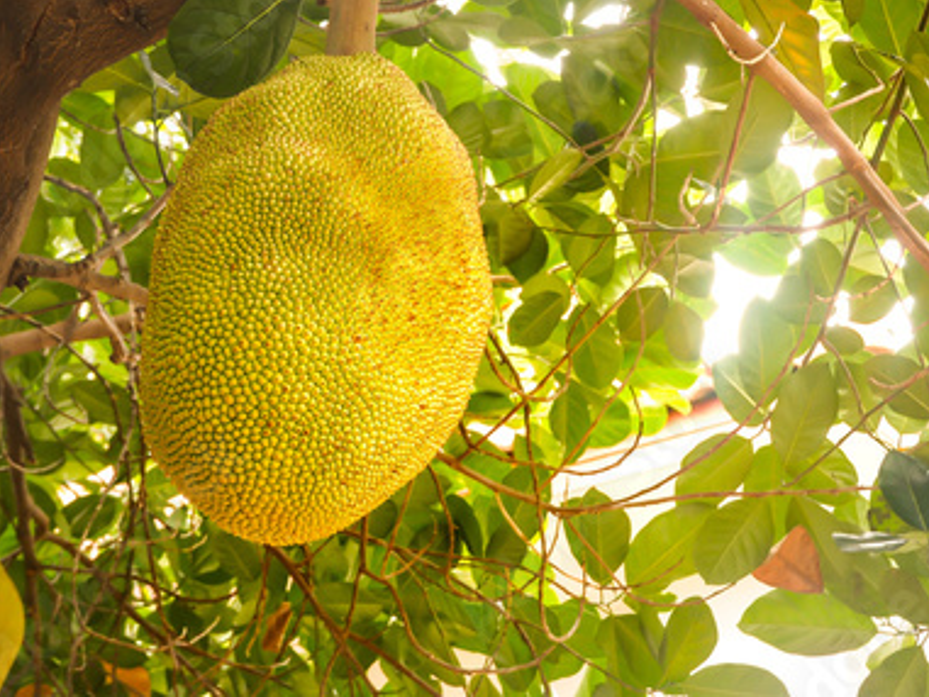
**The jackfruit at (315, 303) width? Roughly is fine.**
10 inches.

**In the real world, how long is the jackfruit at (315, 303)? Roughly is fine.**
14 inches.

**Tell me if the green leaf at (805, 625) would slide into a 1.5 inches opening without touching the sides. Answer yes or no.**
No.

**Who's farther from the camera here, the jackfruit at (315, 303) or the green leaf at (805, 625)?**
The green leaf.

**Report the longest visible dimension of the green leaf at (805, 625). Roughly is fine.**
5 inches.

